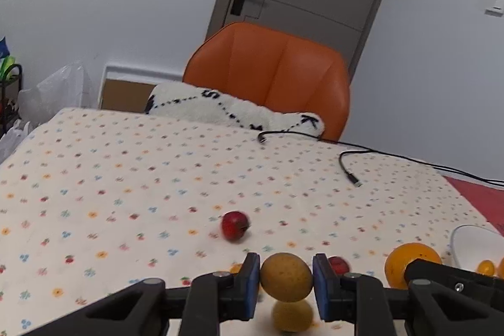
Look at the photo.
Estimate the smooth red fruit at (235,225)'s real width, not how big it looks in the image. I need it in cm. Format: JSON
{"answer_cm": 2.3}
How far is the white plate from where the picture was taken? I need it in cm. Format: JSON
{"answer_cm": 34.0}
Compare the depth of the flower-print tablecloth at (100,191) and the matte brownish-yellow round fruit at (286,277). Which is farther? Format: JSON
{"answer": "flower-print tablecloth"}
